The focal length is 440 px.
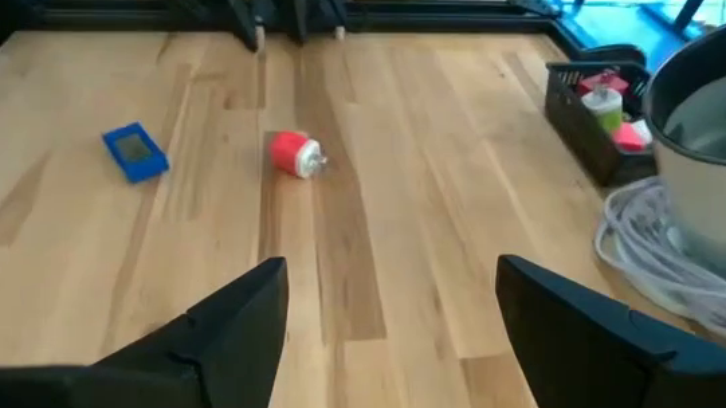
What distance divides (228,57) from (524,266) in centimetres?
51.2

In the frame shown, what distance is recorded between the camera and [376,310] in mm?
306

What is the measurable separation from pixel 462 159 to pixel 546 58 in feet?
0.885

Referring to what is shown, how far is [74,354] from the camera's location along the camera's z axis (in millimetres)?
268

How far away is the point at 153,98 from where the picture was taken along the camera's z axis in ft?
1.499

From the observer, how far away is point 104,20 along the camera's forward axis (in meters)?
0.541

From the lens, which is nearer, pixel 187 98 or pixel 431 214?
pixel 431 214

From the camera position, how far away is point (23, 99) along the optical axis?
1.434 feet

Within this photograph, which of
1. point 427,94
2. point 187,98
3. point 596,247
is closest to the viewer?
point 596,247

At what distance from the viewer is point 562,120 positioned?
0.454 m

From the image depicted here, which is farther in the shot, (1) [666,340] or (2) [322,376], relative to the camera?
(2) [322,376]

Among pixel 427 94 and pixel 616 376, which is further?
pixel 427 94

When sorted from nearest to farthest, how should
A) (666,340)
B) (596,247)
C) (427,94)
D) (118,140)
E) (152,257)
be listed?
(666,340) < (152,257) < (596,247) < (118,140) < (427,94)

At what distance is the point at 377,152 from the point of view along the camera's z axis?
424mm

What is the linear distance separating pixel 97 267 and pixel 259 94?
0.812ft

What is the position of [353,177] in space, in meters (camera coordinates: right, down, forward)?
(-0.009, -0.024, 0.396)

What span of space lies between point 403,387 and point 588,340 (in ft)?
0.720

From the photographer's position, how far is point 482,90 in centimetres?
51.6

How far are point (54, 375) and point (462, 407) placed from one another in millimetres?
269

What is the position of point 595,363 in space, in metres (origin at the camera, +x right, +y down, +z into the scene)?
(0.038, 0.026, 0.070)

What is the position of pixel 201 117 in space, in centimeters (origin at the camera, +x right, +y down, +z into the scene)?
(-16.5, -8.9, 44.0)

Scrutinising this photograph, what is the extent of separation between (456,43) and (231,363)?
0.599 metres

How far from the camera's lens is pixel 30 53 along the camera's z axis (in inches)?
19.62
